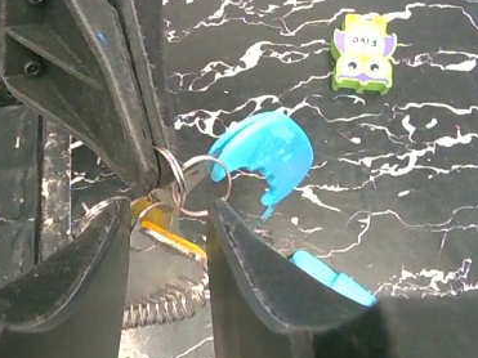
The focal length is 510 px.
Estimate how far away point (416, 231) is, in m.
0.417
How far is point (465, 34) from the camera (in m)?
0.463
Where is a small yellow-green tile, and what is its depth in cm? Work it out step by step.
Pixel: (362, 52)
Edge pixels: (359, 91), (366, 14)
Size in the image = √((366 − 359)² + (91 − 14)²) = 77 px
True size ≈ 7.2 cm
Depth = focal length × true size / size in the image = 510 × 7.2 / 77 = 47.7 cm
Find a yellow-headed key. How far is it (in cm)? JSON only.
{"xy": [166, 223], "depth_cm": 15.9}
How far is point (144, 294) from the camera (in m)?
0.424
